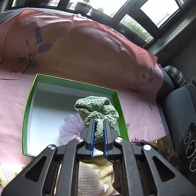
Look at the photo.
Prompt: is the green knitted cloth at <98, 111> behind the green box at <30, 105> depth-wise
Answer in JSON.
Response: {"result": false}

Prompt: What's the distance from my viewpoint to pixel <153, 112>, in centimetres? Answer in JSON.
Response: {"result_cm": 55}

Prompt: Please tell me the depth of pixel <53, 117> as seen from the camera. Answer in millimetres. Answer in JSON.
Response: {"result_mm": 239}

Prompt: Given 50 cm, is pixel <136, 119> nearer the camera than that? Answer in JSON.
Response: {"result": true}

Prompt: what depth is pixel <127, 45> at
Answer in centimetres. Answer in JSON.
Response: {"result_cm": 40}

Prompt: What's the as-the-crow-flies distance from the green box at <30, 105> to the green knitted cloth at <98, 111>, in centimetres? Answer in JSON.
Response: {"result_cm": 17}

